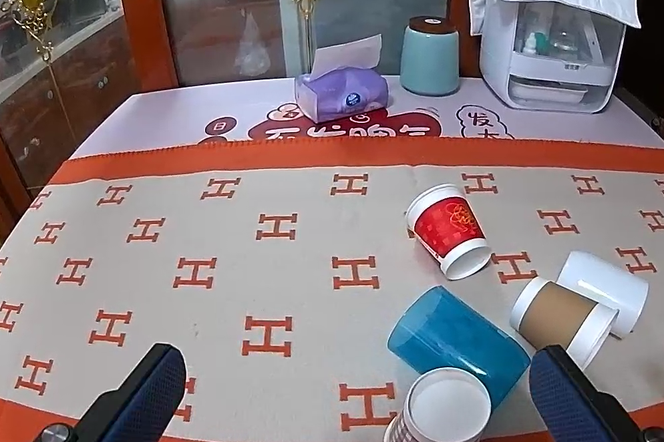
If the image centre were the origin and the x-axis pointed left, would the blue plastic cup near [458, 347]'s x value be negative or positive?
Negative
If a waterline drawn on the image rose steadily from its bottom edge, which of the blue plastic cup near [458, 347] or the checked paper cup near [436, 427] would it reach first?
The checked paper cup
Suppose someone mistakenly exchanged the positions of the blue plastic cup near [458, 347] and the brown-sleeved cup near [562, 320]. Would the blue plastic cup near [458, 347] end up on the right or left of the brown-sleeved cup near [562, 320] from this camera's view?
Right
